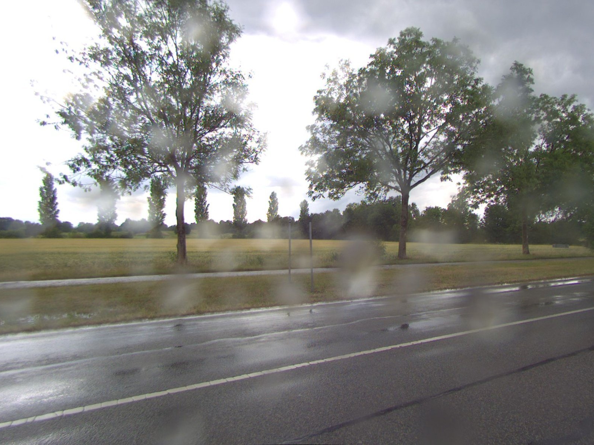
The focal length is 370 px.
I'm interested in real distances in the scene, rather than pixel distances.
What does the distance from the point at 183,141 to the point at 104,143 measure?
2.91 meters

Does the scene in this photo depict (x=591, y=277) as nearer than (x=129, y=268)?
Yes

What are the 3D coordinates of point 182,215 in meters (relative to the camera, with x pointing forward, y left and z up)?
(17.13, 5.31, 0.31)

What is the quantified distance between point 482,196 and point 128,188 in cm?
2594

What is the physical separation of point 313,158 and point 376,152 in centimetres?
695

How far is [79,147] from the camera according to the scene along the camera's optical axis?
1377 centimetres

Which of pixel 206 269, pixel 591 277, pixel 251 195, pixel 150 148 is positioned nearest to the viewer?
pixel 591 277

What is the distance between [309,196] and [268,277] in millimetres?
8664

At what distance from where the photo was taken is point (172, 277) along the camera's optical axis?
38.9 feet

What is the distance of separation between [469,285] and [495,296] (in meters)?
1.79

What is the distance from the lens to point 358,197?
26606 mm

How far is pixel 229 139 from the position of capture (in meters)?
14.0

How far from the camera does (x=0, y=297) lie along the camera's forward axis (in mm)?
8569

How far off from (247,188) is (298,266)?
4315 millimetres

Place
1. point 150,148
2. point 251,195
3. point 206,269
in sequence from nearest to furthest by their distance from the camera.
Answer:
point 150,148, point 206,269, point 251,195

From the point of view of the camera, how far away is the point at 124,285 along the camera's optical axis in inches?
409

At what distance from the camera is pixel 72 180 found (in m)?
13.9

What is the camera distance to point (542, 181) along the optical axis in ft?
80.4

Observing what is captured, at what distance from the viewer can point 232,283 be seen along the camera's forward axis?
35.9ft

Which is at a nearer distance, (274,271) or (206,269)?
(274,271)

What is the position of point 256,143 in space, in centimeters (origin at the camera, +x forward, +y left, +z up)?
(1758, 192, 365)

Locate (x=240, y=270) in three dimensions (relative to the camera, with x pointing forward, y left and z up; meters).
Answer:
(15.38, 2.39, -1.93)
